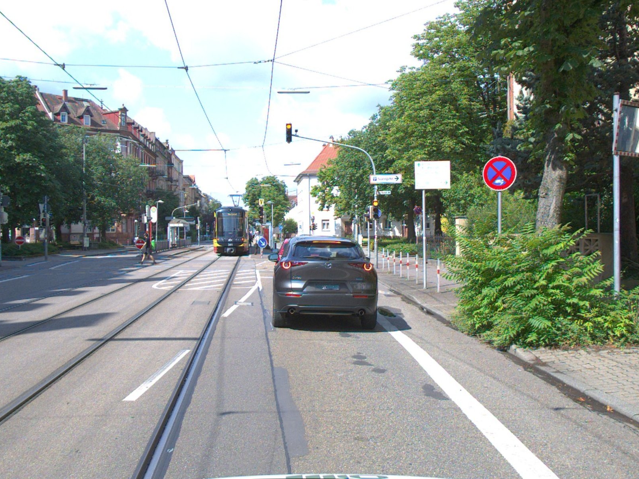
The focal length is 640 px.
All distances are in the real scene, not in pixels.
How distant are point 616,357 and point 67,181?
54.4 metres

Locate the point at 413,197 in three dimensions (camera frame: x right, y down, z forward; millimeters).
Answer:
(7495, -3204, 51848)

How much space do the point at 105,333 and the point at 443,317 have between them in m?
6.79

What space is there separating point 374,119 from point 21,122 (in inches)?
1046

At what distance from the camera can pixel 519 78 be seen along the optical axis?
406 inches

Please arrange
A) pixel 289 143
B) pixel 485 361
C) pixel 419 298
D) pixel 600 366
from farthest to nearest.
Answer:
pixel 289 143 > pixel 419 298 > pixel 485 361 > pixel 600 366

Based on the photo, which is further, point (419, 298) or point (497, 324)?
point (419, 298)

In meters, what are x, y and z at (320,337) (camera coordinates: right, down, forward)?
(0.01, 1.43, 9.95)

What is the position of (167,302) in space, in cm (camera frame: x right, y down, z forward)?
(-349, 138, 1474)

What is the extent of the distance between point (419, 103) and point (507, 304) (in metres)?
28.9

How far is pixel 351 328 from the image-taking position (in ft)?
35.5

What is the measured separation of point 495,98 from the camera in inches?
1531

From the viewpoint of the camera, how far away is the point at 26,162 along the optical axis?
157 feet

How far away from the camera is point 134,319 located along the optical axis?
1177cm

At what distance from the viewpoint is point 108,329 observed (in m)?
10.5

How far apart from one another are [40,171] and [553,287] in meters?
46.6

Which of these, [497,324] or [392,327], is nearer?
[497,324]

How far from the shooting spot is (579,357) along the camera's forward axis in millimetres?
8513

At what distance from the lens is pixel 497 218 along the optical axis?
22341 millimetres

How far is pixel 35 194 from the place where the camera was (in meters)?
52.0

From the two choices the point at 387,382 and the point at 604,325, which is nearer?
the point at 387,382

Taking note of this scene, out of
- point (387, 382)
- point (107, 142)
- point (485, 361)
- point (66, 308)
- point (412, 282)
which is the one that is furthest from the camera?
point (107, 142)

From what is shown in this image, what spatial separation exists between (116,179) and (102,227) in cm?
697
